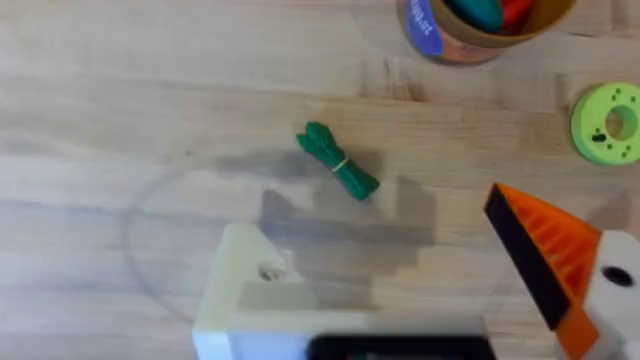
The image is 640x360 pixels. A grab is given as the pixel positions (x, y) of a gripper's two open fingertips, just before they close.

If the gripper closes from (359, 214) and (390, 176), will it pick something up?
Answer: No

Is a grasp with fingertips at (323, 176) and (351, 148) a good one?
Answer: Yes

